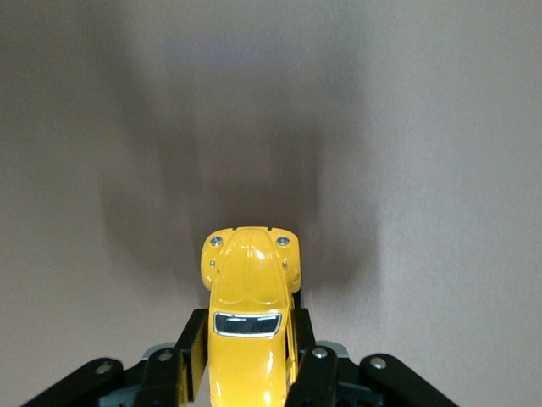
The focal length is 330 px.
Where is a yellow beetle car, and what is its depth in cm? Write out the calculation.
Pixel: (251, 264)
Opposite edges: (209, 316), (290, 316)
Size in pixels = 290 - 209 = 81 px
Real size ≈ 3.2 cm
Distance from the camera = focal length × real size / size in pixels = 330 × 3.2 / 81 = 13.0 cm
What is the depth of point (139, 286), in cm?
17.1
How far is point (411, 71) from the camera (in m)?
0.147
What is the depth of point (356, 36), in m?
0.148
